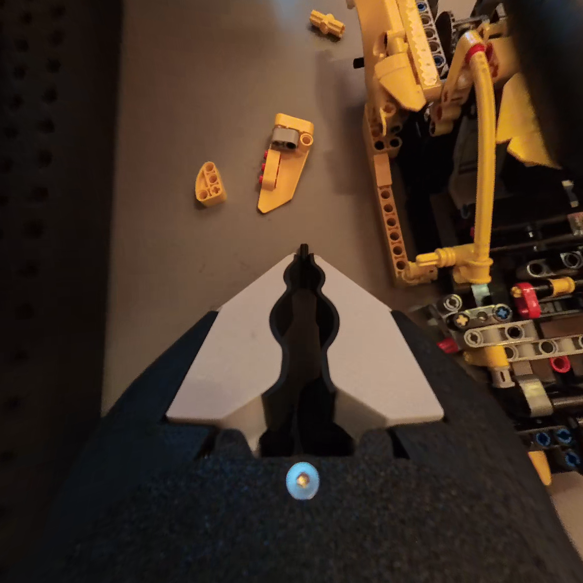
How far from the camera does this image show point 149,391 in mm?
72

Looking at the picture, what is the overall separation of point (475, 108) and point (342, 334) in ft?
0.344

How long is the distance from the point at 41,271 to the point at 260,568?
17.3 cm

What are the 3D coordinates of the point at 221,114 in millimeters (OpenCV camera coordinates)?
(-44, -114, 182)

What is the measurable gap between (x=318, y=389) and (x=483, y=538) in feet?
0.325

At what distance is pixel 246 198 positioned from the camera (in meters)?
0.168

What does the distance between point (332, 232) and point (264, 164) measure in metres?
0.056

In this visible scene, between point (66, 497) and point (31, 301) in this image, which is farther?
point (31, 301)

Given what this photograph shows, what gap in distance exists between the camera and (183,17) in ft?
0.666

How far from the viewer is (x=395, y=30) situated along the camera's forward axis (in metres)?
0.120

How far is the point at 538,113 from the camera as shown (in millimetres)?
80

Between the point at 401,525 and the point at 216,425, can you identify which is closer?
the point at 401,525

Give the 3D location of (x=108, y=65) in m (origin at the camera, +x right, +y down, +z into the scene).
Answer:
(-0.119, -0.150, 0.191)

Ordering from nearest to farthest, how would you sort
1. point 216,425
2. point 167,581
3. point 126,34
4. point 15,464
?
1. point 167,581
2. point 216,425
3. point 15,464
4. point 126,34

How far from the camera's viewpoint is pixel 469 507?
45mm

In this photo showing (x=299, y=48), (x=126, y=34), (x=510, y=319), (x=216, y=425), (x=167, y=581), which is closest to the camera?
(x=167, y=581)

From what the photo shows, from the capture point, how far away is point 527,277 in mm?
113

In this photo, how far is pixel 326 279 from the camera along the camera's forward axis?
0.366 feet

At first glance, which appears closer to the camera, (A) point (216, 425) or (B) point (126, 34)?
(A) point (216, 425)

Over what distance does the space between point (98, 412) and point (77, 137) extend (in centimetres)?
15.5

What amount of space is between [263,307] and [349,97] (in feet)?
0.506

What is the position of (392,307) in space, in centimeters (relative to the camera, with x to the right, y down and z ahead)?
(5.3, 0.8, 14.3)

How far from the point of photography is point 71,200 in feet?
0.531
